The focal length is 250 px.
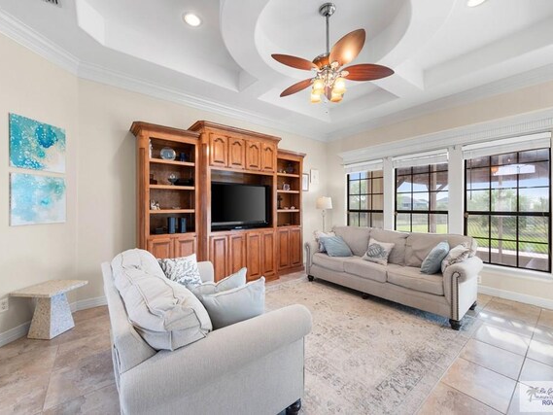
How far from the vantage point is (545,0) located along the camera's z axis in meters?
2.32

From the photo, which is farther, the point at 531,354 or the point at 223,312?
the point at 531,354

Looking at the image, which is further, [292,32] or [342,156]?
[342,156]

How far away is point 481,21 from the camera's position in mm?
2580

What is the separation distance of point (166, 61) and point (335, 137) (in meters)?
3.75

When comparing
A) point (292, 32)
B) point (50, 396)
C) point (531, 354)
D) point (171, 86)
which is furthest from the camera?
point (171, 86)

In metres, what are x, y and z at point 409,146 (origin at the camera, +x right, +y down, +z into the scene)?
(2.34, -1.07, 4.33)

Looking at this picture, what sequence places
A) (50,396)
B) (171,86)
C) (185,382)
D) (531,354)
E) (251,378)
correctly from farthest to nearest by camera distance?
(171,86)
(531,354)
(50,396)
(251,378)
(185,382)

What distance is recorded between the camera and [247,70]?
3139 millimetres

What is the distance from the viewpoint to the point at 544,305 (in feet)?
9.95

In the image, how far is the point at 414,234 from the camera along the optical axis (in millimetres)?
3593

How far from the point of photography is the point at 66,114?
2956mm

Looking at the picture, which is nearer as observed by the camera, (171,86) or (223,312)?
(223,312)

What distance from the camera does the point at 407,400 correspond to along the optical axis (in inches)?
65.6

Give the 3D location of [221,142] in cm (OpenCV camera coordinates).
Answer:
(-82, -97, 374)

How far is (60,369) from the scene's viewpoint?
6.61 feet

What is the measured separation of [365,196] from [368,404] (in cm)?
414

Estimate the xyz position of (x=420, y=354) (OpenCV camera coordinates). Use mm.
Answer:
(1270, 1293, 2169)

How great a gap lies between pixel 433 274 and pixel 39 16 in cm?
487

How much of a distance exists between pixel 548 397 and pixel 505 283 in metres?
2.13

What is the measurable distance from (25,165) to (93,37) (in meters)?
1.47

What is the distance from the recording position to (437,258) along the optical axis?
116 inches

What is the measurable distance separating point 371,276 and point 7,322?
3.97m
